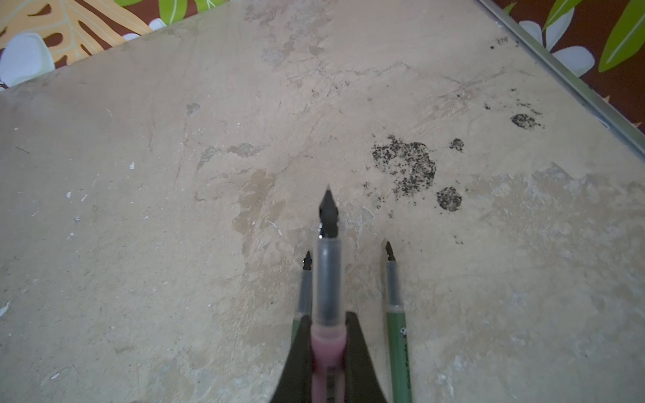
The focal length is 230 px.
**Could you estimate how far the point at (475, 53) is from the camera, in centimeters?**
The distance between the lens and the point at (475, 53) is 22.6 cm.

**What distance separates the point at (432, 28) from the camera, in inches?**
The camera is separated from the point at (432, 28) by 9.8 in.

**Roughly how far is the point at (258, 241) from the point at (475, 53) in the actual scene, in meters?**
The straight-line distance between the point at (258, 241) and the point at (475, 53) is 0.269 m.

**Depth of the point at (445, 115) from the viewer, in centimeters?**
The point at (445, 115) lies at roughly 20.5 cm from the camera.

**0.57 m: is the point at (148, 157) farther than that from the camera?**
No

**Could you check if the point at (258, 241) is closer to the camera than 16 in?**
Yes

